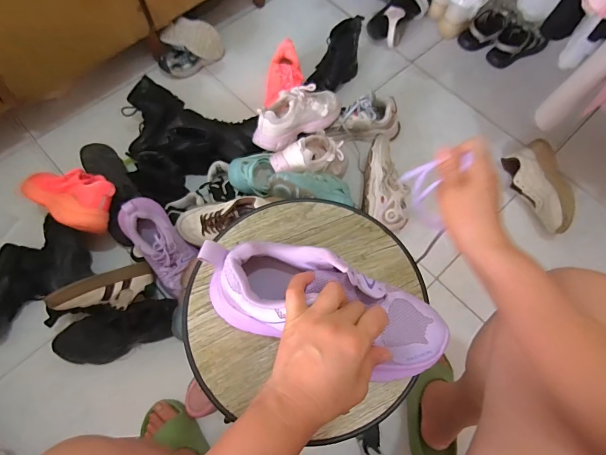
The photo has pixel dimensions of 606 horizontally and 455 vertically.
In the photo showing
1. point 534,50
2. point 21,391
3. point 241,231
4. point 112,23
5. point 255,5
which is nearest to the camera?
point 241,231

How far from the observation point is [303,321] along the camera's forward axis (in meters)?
0.312

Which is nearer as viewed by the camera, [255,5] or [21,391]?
[21,391]

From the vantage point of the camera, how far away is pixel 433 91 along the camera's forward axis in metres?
1.056

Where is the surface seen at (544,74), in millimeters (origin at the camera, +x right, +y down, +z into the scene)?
(601, -376, 917)

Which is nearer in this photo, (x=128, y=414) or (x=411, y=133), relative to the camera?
(x=128, y=414)

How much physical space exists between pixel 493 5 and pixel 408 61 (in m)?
0.310

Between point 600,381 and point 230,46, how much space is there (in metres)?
1.221

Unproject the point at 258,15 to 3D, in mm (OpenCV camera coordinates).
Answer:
(-140, -670, 1213)

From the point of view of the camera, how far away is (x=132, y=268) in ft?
2.471

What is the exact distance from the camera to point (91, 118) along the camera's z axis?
1.020 metres

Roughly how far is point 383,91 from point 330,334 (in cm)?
92.5

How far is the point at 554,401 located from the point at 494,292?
0.107 m

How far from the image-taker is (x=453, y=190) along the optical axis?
1.172ft

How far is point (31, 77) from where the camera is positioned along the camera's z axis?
0.868 meters

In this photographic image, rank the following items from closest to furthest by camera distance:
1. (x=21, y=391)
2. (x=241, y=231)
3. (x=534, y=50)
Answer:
(x=241, y=231), (x=21, y=391), (x=534, y=50)

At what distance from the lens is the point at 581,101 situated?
0.748m

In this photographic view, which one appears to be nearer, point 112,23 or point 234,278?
point 234,278

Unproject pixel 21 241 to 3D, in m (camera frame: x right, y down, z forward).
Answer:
(-0.629, 0.033, 0.832)

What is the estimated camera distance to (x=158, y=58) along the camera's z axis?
1.052 meters

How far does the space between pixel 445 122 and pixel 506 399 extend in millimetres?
822

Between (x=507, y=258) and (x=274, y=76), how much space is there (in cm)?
81.7

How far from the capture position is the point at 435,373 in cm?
73.9
